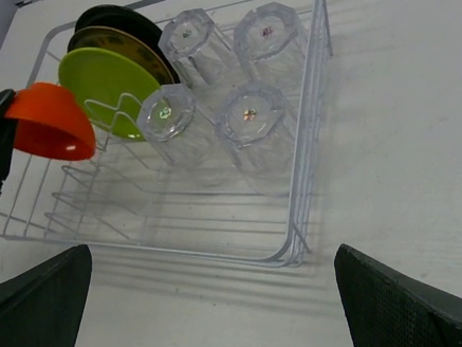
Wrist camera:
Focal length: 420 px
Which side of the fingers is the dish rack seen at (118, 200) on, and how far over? 4.9 inches left
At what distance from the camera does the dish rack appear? 21.8 inches
